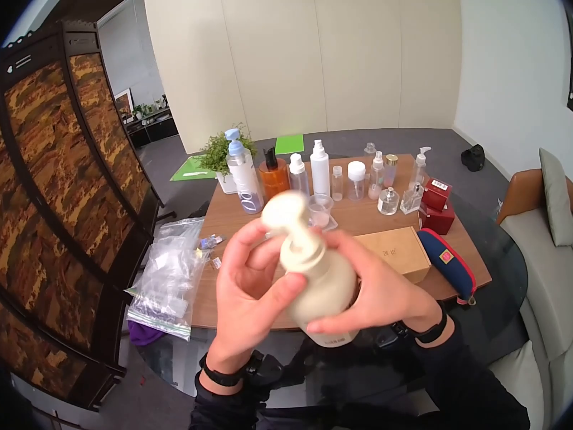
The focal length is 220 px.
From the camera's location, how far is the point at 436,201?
42.0 cm

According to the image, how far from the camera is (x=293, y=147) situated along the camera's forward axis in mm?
2317

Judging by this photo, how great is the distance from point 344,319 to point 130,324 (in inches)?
20.32

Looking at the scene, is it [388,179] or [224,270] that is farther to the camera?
[388,179]

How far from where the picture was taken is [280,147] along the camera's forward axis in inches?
89.69

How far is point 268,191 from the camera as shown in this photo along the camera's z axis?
57.3 cm

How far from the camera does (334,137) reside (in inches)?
90.03

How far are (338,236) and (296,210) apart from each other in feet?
0.23

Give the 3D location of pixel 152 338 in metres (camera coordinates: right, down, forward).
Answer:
(-0.316, 0.290, 0.382)

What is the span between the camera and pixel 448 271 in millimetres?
359

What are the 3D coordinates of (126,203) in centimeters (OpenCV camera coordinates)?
(-107.8, -6.6, 118.9)

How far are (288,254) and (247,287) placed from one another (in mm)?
60

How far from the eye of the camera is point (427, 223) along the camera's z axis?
0.44 m

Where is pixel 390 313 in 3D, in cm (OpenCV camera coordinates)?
(9.6, 9.3, 17.4)

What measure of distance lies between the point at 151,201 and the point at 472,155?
2.87 m

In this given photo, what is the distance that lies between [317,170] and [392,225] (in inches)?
9.32

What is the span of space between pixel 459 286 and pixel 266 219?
0.45 metres

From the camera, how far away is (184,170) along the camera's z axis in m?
2.13

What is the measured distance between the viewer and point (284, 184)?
549 mm
